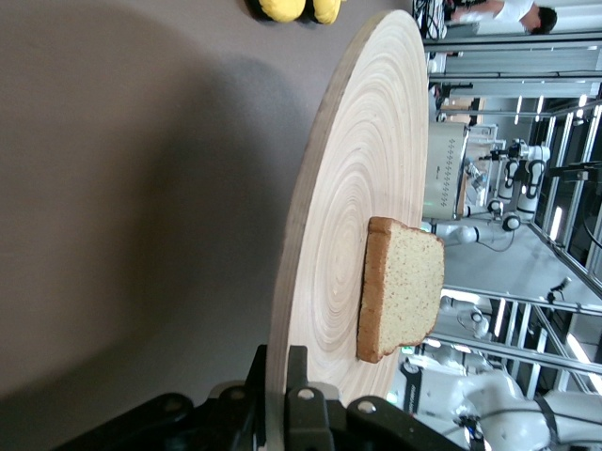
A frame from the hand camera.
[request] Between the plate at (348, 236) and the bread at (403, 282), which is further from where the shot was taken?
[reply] The bread
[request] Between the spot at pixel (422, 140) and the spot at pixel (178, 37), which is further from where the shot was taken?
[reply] The spot at pixel (422, 140)
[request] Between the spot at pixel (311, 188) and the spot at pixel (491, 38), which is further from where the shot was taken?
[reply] The spot at pixel (491, 38)
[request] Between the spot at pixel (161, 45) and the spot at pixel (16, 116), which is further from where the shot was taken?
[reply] The spot at pixel (161, 45)
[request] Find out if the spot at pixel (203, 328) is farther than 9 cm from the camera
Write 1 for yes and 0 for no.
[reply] 1
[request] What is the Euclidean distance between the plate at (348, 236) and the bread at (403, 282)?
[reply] 8.9 cm
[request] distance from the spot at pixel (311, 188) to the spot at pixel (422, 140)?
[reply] 24.9 cm
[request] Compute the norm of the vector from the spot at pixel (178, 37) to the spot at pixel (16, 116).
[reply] 9.1 cm
